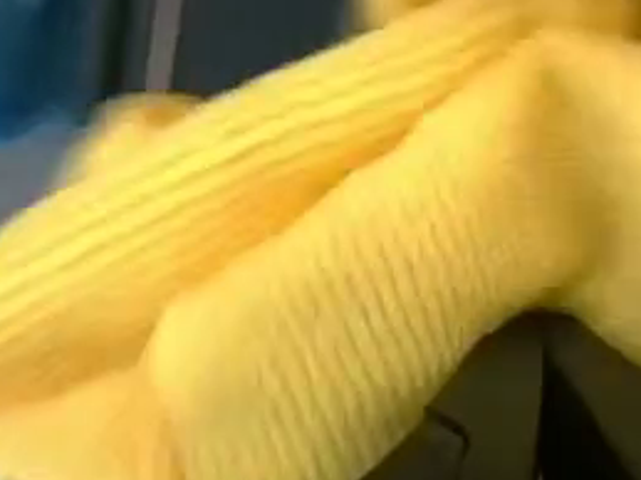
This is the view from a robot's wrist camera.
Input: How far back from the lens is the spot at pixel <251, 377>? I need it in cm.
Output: 9.3 cm from the camera.
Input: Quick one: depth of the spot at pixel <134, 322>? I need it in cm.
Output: That's 10.1 cm.
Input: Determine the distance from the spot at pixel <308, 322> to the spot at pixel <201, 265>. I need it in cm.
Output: They're about 1.6 cm apart.
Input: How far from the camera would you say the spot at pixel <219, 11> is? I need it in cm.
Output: Roughly 19.7 cm.
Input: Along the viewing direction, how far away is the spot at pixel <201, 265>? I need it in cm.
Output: 10.0 cm.
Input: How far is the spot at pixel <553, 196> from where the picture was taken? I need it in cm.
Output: Depth: 9.2 cm.
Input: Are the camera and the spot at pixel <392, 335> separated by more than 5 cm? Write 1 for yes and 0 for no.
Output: 1
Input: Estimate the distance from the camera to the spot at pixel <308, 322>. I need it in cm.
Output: 9.2 cm or so.
